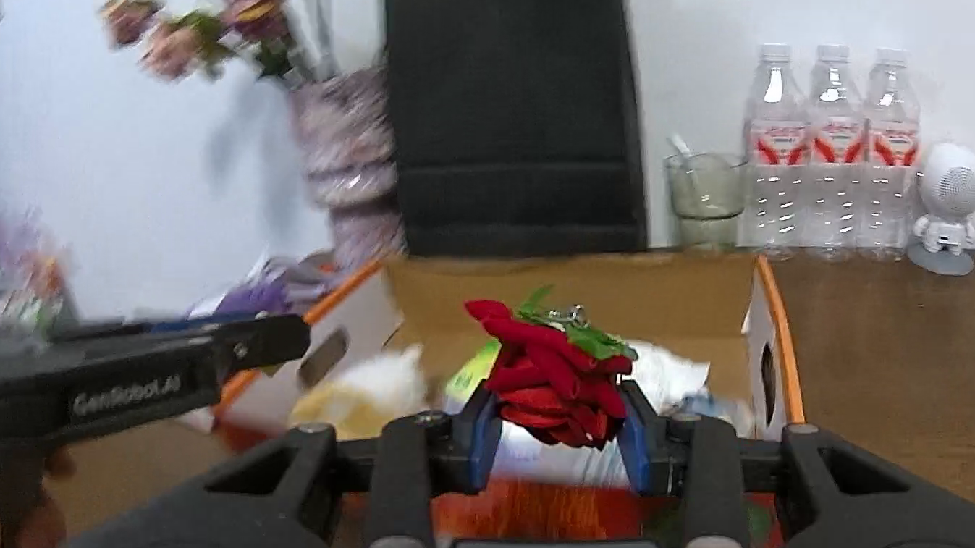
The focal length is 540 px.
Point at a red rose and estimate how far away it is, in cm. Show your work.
Location: (562, 392)
Endpoints: (518, 424), (558, 329)
Apparent size = √((558 − 518)² + (424 − 329)²) = 103 px
Actual size ≈ 2.6 cm
Distance from the camera = focal length × actual size / apparent size = 540 × 2.6 / 103 = 13.6 cm
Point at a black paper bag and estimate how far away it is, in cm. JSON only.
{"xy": [513, 111], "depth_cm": 50.6}
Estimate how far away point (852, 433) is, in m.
0.303
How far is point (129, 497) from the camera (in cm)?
28.8
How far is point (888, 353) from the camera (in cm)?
37.3
